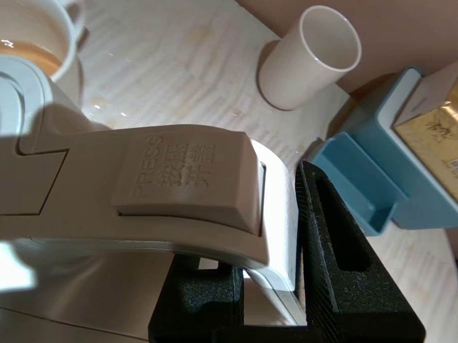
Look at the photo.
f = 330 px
> Could you work out the distance between the blue holder at 370,186 and the plain beige cup at 309,56? [centimeters] Leave out the unit.
17.7
> How far should the jaws open to grab the plain beige cup at 309,56? [centimeters] Leave out the unit.
6.5
> Please estimate the real-world length of the plain beige cup at 309,56, taking its longest visible dimension. [centimeters] Leave out the unit.
11.7
> closer one? the plain beige cup at 309,56 / the blue holder at 370,186
plain beige cup
